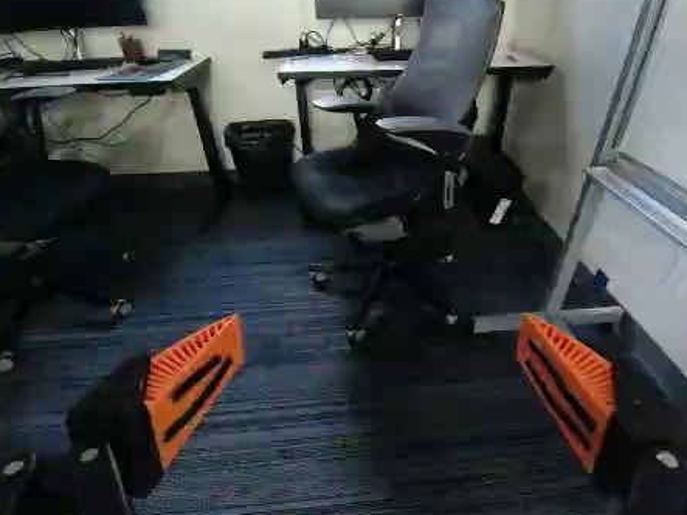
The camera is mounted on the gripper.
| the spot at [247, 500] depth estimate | 3.2 ft. |
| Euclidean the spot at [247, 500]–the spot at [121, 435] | 3.4 ft. |
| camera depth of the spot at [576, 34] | 4.6 ft. |
